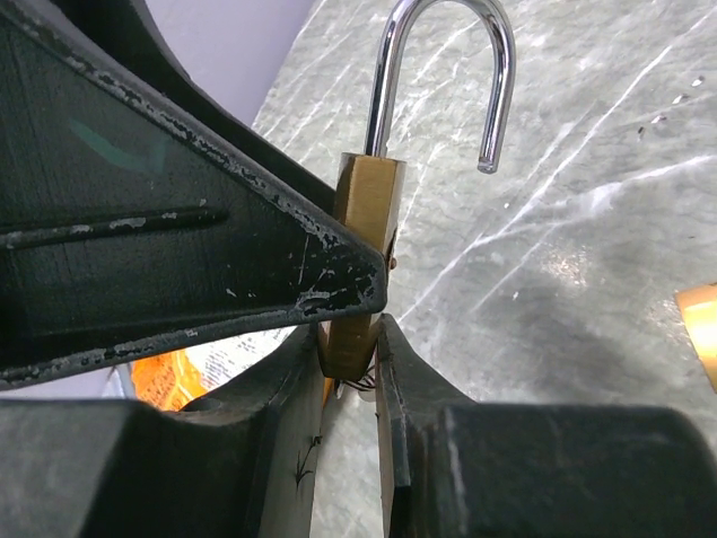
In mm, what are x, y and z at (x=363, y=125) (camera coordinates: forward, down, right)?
(345, -112, 4)

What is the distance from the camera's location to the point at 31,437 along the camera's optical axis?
0.033m

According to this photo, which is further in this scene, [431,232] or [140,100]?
[431,232]

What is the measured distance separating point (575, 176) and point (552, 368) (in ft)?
0.302

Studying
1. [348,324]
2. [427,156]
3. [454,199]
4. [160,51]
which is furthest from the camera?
[427,156]

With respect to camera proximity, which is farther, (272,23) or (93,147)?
(272,23)

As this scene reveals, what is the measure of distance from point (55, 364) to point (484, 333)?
18.5 cm

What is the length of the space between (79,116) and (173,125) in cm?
1.5

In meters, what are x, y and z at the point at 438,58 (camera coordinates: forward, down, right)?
(0.306, -0.147, 0.056)

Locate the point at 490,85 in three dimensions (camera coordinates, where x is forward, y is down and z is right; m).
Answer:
(0.265, -0.111, 0.080)

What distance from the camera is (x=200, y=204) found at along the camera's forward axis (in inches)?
3.23

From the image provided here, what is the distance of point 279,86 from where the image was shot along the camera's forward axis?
18.57 inches

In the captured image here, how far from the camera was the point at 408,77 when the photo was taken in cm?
32.3

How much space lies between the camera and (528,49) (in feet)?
0.830

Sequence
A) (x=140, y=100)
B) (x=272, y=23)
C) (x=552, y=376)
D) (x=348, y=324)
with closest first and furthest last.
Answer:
(x=140, y=100) → (x=348, y=324) → (x=552, y=376) → (x=272, y=23)

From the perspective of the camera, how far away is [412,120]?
30.7cm

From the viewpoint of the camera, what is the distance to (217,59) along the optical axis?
0.478 metres

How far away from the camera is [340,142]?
1.184ft

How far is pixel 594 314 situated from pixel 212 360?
237 millimetres

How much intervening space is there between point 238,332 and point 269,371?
1.3cm

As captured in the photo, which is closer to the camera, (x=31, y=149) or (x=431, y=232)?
(x=31, y=149)

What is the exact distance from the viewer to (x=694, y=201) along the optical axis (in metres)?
0.172

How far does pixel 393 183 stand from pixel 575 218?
14.5 centimetres
